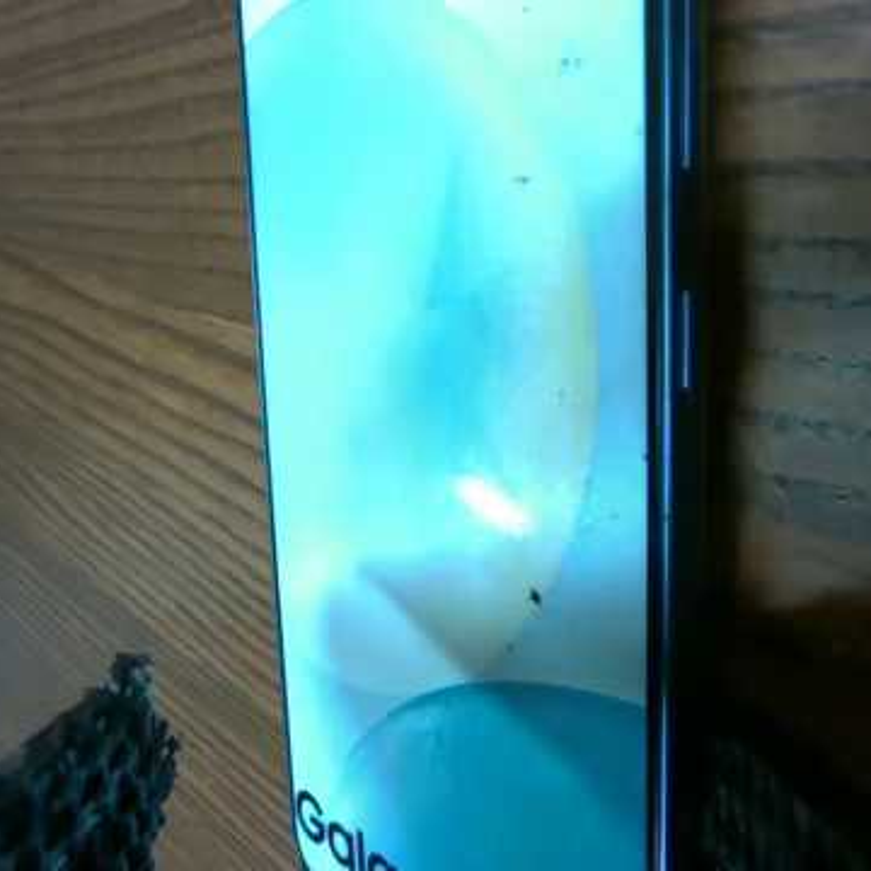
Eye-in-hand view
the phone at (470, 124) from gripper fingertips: 72 mm
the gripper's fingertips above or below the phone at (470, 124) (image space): below
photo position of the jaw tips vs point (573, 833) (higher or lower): higher
